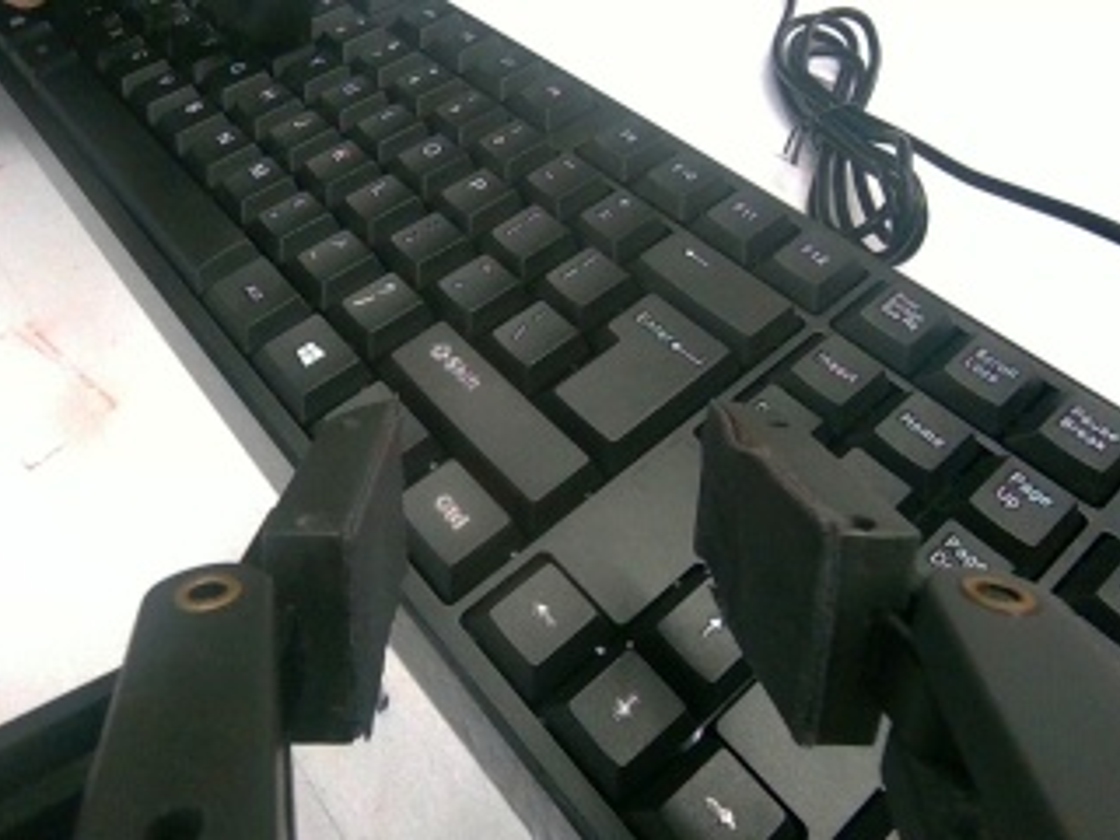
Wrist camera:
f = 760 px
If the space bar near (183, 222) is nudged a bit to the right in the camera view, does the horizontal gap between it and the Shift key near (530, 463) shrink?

yes

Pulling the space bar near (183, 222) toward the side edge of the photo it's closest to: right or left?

left

